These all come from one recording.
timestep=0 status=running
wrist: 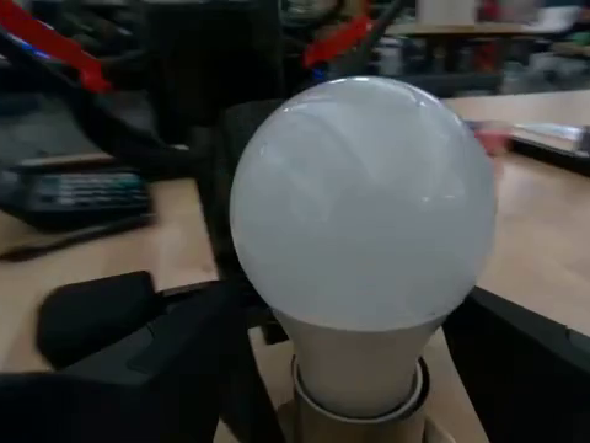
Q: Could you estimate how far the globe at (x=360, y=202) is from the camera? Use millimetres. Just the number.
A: 71
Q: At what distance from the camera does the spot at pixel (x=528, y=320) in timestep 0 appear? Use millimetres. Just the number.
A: 77
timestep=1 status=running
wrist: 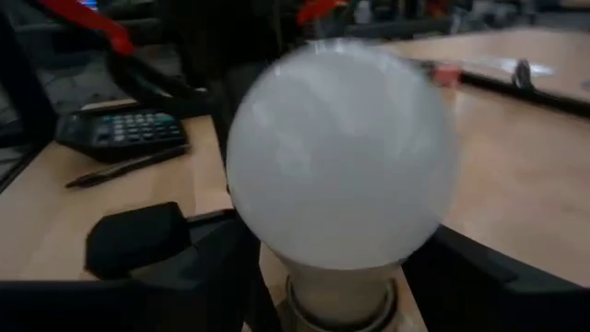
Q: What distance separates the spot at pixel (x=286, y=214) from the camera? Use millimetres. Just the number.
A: 67
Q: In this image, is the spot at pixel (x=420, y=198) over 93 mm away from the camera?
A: No.
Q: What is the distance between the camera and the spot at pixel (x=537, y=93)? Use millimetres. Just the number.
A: 460
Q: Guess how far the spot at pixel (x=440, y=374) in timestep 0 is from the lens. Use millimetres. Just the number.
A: 215
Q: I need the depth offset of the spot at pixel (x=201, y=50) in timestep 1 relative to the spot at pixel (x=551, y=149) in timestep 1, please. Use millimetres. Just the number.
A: -184
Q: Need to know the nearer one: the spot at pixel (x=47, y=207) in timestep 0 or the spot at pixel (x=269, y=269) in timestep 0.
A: spot at pixel (x=269, y=269) in timestep 0
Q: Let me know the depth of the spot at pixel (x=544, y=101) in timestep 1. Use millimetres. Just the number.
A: 450
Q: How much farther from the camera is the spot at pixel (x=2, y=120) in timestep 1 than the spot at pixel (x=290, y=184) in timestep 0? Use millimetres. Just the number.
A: 351
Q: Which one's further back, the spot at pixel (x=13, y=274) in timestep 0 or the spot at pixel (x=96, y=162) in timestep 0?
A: spot at pixel (x=96, y=162) in timestep 0
